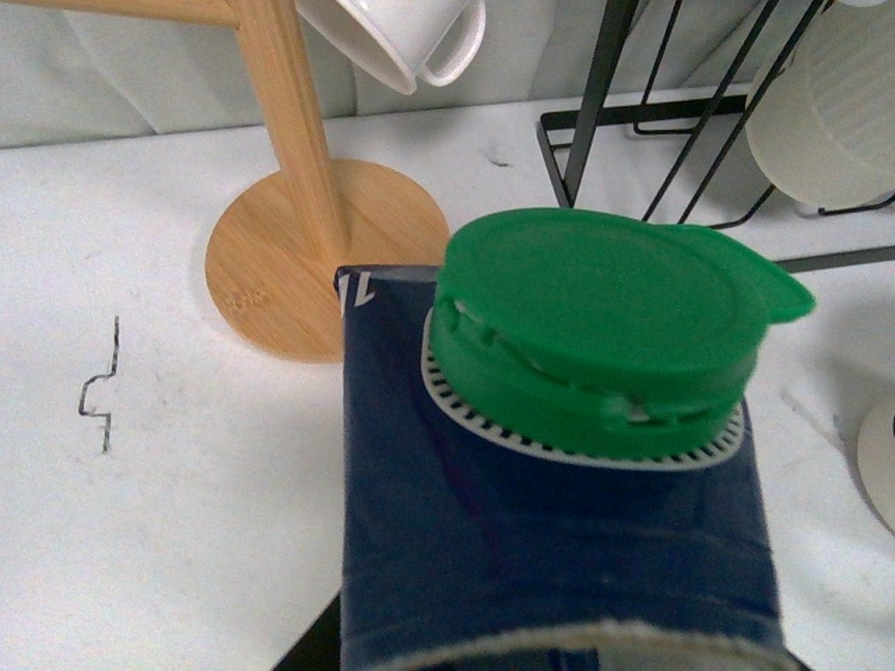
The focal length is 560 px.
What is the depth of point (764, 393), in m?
0.269
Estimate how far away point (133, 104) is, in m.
0.306
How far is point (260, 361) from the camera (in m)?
0.272
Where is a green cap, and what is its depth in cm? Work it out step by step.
Pixel: (603, 316)
Edges: (432, 312), (756, 356)
Span in the image = sqrt((756 - 432)^2 + (356 - 312)^2) = 327 px
Real span ≈ 3.6 cm
Distance = focal length * real span / span in the image = 560 * 3.6 / 327 = 6.2 cm
